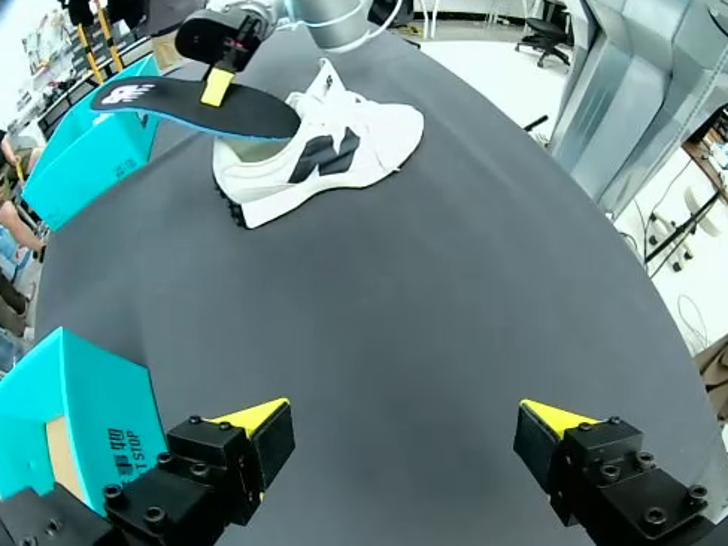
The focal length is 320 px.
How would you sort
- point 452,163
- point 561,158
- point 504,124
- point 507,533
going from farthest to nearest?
point 561,158 > point 504,124 > point 452,163 > point 507,533

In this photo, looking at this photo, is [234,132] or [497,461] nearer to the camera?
[497,461]

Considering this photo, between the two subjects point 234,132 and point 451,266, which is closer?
point 234,132

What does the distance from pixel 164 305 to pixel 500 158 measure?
20.07 inches

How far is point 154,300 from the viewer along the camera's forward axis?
342 mm

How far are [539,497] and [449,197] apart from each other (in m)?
0.368

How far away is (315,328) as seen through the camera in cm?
31.6

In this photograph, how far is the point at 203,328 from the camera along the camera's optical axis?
321 millimetres

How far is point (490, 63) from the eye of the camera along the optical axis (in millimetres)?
2150

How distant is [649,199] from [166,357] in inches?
93.32

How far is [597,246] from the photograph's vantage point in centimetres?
34.4

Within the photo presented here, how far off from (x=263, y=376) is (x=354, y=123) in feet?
0.994

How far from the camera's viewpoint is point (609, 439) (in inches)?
2.22

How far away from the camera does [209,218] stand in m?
0.397

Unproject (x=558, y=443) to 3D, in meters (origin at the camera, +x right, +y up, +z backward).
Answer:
(0.056, -0.051, -0.070)

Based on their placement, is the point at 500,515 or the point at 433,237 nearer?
the point at 500,515

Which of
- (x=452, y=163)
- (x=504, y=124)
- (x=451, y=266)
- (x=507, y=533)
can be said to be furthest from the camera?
(x=504, y=124)

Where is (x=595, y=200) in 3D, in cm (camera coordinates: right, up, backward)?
(63.4, 21.3, -68.6)

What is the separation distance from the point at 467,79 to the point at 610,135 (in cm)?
182.4

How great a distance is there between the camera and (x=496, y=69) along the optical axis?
2.090 m

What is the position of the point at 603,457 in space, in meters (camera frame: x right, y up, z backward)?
(0.061, -0.048, -0.054)

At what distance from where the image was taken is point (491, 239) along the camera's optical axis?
1.167ft

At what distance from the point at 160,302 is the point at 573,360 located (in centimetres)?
49.5
